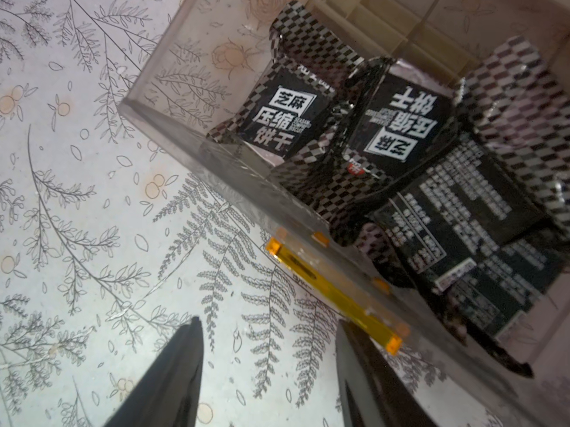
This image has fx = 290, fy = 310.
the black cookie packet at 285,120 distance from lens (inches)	5.1
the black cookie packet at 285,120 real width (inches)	1.2
